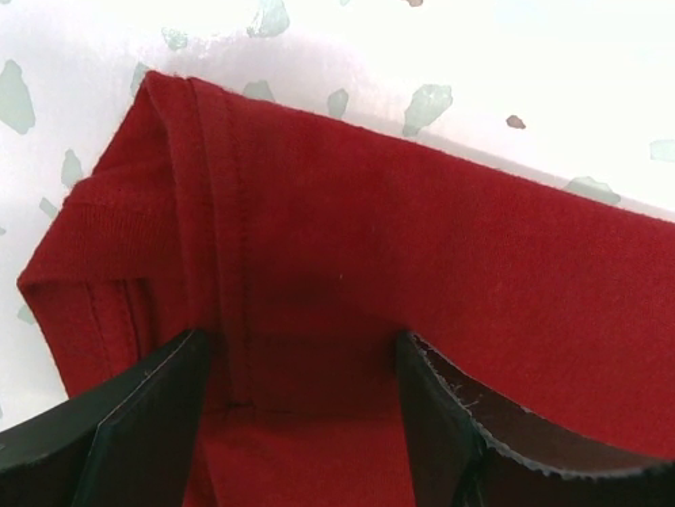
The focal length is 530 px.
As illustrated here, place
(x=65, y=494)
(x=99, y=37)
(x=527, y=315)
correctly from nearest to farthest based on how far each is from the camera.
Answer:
1. (x=65, y=494)
2. (x=99, y=37)
3. (x=527, y=315)

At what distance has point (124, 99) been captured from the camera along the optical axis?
0.428 ft

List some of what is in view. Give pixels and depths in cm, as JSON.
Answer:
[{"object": "red cloth", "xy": [334, 265], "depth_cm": 13.8}]

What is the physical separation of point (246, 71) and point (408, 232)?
0.188 ft

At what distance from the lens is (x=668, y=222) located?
0.14m

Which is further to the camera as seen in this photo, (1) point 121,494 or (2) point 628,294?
(2) point 628,294

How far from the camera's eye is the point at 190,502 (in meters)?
0.15

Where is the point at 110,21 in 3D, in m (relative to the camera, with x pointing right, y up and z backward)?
(-0.055, 0.056, -0.125)

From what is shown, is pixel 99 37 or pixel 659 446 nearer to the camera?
pixel 99 37

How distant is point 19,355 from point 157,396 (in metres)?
0.07

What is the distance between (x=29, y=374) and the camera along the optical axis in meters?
0.15

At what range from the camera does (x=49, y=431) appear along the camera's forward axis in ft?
0.26

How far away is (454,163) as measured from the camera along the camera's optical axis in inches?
5.33

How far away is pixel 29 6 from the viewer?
12.3 cm

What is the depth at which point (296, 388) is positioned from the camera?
14.9 cm

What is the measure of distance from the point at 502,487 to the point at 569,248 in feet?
0.31

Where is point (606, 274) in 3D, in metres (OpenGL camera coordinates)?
(0.074, -0.006, -0.146)

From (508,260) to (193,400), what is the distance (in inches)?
3.53
